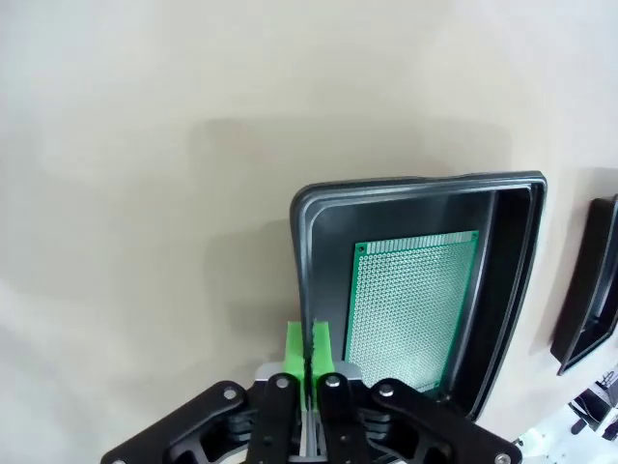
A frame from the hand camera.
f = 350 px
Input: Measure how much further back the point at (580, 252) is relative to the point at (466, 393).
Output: 5.0cm
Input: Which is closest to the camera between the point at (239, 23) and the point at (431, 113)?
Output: the point at (239, 23)
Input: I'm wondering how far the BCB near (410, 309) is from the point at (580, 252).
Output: 21.4cm
